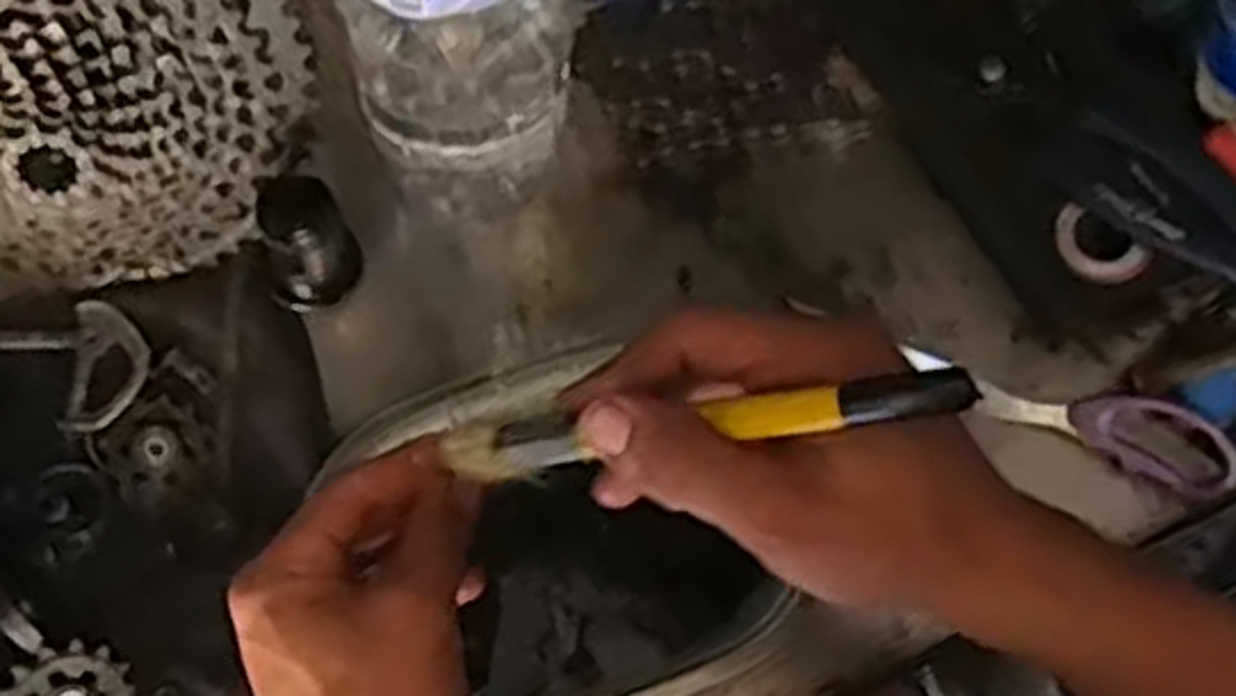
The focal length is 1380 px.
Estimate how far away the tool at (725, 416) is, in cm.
40.5
